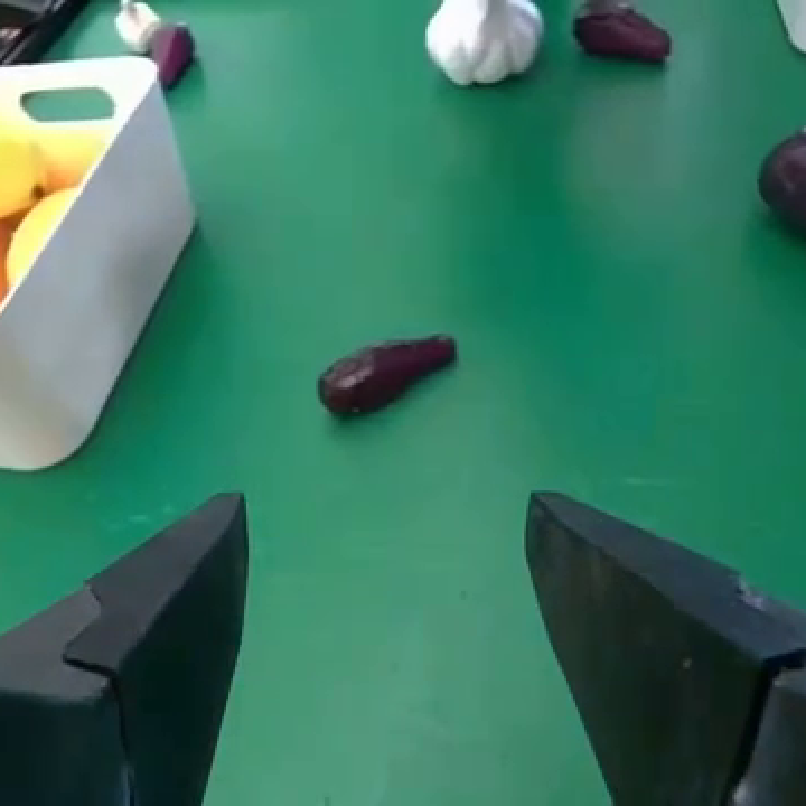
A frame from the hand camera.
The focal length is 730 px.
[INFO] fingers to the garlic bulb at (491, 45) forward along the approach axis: 34 centimeters
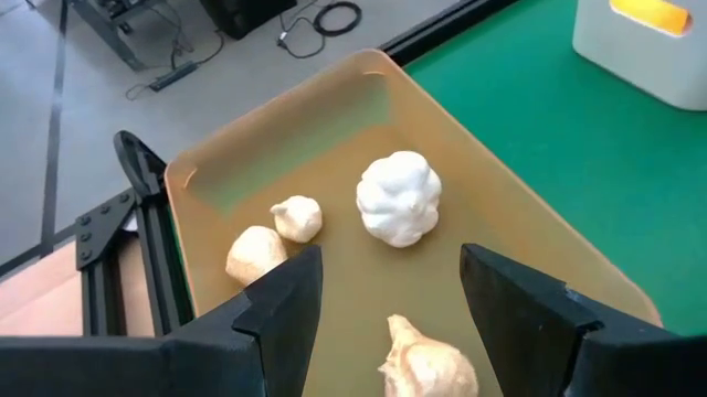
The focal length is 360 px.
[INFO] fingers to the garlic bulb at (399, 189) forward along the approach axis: 11 centimeters
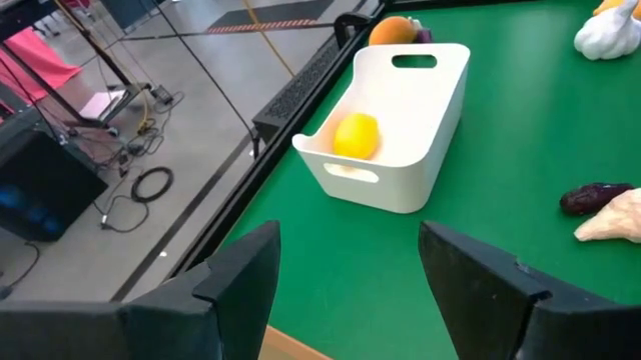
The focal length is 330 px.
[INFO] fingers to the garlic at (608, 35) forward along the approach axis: 31 centimeters
